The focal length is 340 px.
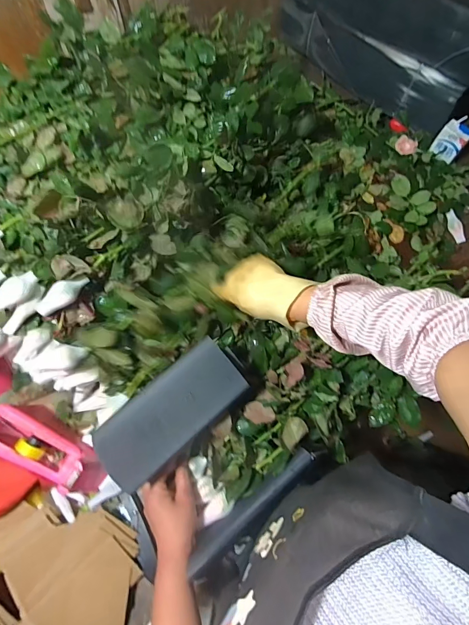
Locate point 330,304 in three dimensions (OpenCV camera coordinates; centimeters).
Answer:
(12.5, -1.2, 44.0)

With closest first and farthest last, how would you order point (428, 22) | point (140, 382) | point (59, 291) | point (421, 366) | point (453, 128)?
point (421, 366)
point (59, 291)
point (140, 382)
point (428, 22)
point (453, 128)

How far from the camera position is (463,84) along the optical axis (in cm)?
73.4

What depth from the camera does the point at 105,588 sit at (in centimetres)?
58.0

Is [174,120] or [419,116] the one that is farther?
[419,116]

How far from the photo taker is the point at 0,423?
0.590 meters

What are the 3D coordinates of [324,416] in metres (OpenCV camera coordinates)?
(0.141, 0.160, 0.542)

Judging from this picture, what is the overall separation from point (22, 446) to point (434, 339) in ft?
2.044

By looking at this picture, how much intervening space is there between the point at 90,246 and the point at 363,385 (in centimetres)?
51.8

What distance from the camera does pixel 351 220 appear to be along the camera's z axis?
79.1cm

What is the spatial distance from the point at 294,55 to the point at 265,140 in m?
0.626

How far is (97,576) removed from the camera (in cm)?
58.1

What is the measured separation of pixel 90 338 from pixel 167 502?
0.268 meters

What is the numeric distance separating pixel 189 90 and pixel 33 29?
30.9 cm

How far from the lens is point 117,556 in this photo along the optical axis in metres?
0.598

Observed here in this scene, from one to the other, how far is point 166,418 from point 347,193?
0.690m

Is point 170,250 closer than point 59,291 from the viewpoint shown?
No

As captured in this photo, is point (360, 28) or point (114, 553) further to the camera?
point (360, 28)

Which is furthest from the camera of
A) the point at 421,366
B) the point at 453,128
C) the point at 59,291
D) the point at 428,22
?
the point at 453,128

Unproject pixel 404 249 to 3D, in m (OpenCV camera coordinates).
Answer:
(0.403, -0.151, 0.791)

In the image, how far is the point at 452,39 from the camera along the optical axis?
68.7 centimetres

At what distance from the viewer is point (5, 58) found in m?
0.613

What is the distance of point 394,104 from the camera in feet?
2.806
